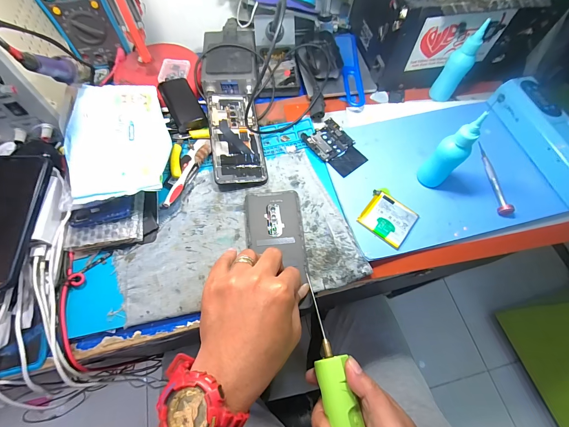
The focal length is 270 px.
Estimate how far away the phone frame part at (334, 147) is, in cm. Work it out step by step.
Opposite edges: (302, 133), (344, 177)
True size parallel to the image plane ≈ 9.0 cm
Size in the image = √((344 − 302)² + (177 − 133)²) = 61 px
Depth = focal length × true size / size in the image = 270 × 9.0 / 61 = 39.8 cm
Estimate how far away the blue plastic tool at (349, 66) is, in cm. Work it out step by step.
Opposite edges: (344, 33), (357, 107)
True size parallel to the image plane ≈ 13.1 cm
Size in the image = √((357 − 344)² + (107 − 33)²) = 75 px
Depth = focal length × true size / size in the image = 270 × 13.1 / 75 = 47.2 cm
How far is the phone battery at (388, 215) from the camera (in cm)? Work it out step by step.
Opposite edges: (368, 203), (409, 232)
True size parallel to the image plane ≈ 6.6 cm
Size in the image = √((409 − 368)² + (232 − 203)²) = 50 px
Depth = focal length × true size / size in the image = 270 × 6.6 / 50 = 35.6 cm
